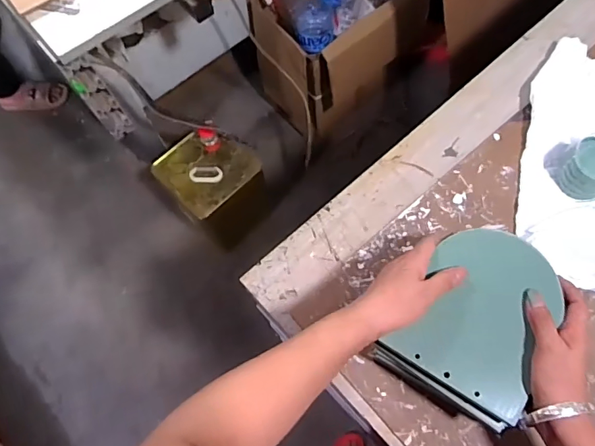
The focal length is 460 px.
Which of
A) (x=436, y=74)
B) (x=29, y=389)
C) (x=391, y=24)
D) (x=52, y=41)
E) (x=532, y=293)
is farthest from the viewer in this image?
(x=436, y=74)

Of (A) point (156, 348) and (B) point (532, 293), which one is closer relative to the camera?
(B) point (532, 293)

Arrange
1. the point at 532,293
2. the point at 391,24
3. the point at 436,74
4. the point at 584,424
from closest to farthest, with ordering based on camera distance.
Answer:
the point at 584,424
the point at 532,293
the point at 391,24
the point at 436,74

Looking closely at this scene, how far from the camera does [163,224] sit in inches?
63.63

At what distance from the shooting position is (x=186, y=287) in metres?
1.515

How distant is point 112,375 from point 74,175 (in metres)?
0.746

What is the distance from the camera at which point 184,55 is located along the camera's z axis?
141.1 centimetres

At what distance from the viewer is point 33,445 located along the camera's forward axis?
4.840 feet

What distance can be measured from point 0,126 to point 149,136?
2.462ft

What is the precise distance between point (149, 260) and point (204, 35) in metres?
0.735

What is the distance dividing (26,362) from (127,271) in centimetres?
39.6

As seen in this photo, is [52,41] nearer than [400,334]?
No

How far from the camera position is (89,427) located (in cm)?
141.4

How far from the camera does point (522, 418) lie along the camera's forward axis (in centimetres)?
41.2

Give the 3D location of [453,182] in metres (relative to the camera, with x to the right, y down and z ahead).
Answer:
(0.213, -0.055, 0.624)

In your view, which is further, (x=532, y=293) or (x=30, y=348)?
(x=30, y=348)

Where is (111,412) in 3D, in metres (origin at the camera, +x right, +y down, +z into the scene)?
(-0.571, 0.585, 1.433)

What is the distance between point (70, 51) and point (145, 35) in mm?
487

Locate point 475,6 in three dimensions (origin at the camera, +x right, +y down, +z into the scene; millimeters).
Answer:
(447, -542, 1158)

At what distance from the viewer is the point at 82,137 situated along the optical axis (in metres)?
1.823

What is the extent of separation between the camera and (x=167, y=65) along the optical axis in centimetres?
140.5

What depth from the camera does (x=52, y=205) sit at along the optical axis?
5.532 feet

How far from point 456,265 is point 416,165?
0.204 meters
